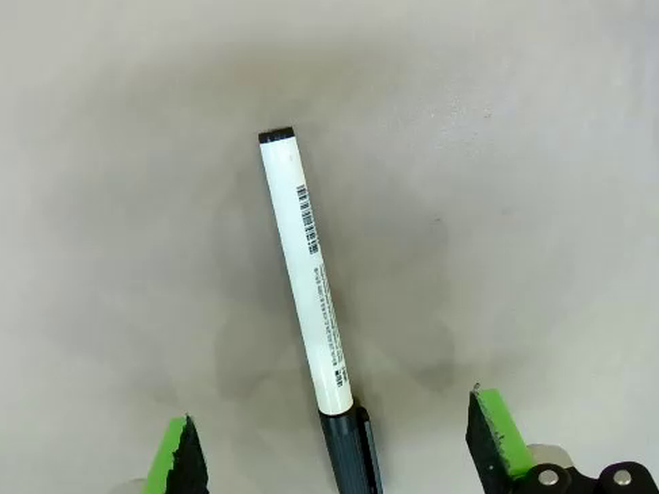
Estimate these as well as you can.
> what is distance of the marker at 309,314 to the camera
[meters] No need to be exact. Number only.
0.14
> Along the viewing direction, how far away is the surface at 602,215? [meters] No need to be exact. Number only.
0.14
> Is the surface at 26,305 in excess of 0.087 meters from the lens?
yep
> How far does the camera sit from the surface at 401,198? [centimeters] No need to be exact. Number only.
14
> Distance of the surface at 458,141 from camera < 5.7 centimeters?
nope
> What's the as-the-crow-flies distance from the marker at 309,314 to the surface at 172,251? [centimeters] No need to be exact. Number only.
5
